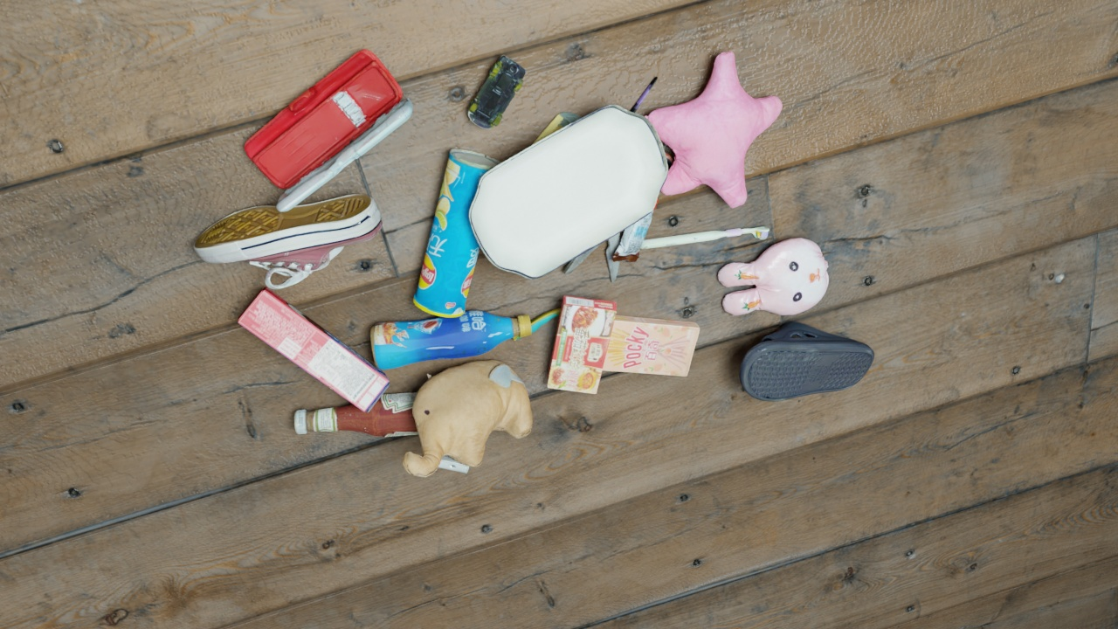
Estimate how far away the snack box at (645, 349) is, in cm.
119.4
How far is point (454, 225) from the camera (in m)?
1.01
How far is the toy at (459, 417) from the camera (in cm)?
110.3
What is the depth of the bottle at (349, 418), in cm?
114.7
